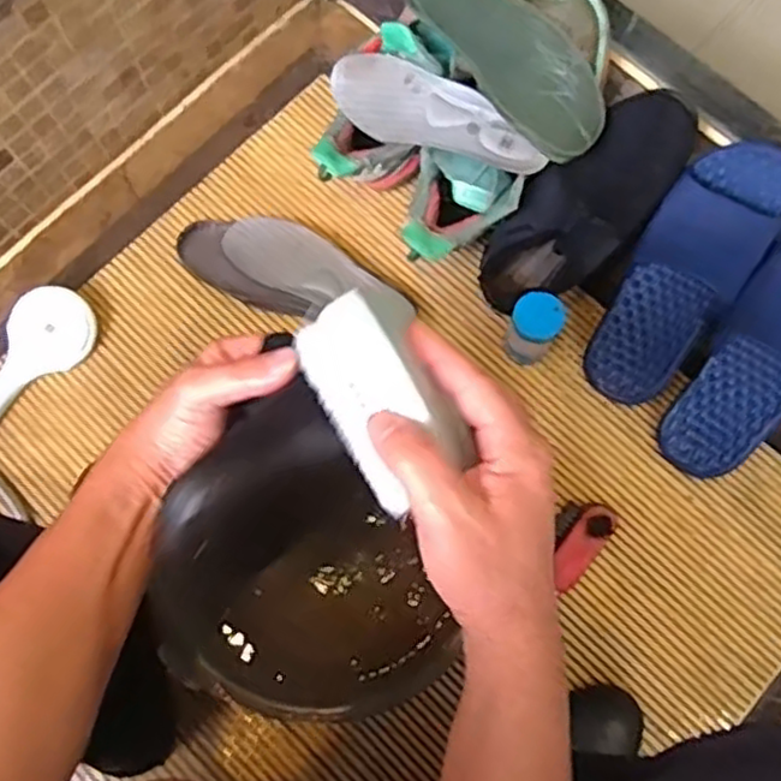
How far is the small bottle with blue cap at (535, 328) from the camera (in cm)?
82.4
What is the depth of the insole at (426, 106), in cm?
77.7
